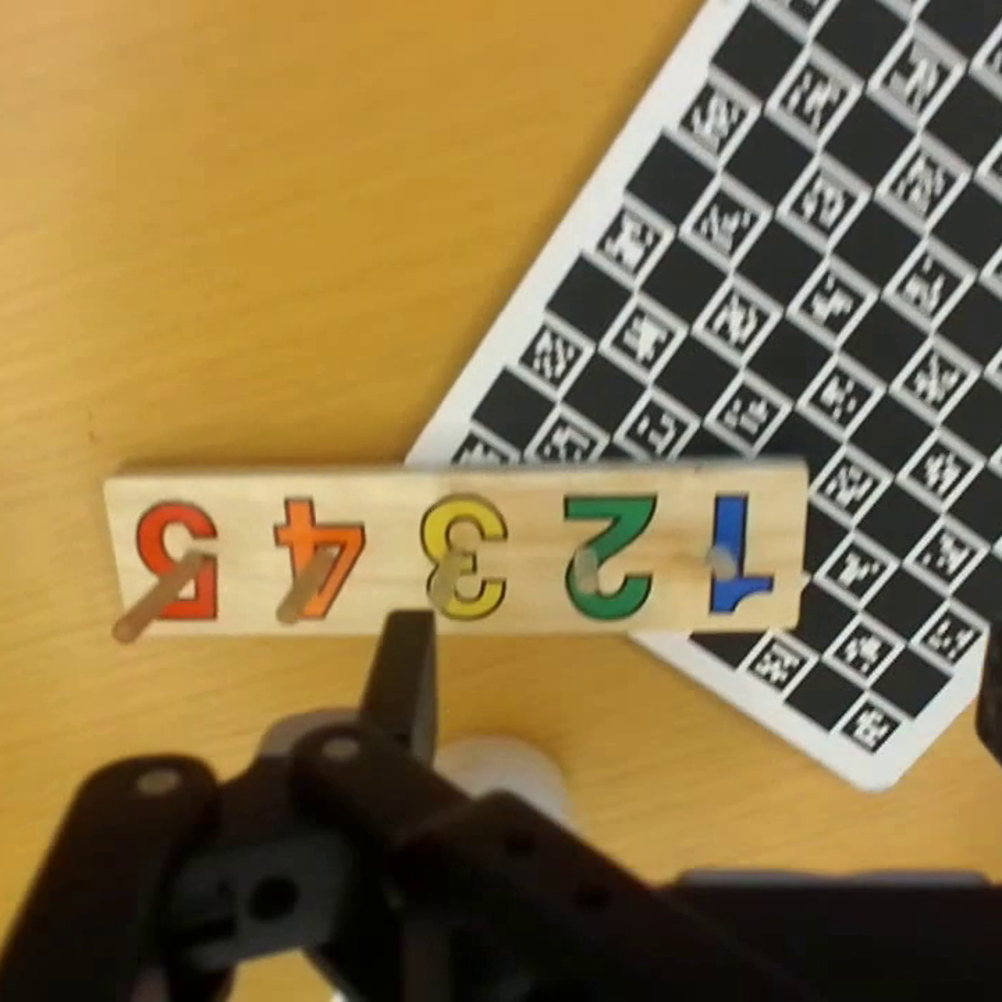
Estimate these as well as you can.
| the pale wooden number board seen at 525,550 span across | 5.5 cm |
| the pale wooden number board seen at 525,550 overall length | 21.6 cm |
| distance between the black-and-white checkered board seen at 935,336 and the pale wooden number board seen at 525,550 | 13.9 cm |
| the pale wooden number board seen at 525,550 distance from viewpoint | 31.6 cm |
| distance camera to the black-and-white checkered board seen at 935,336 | 30.6 cm |
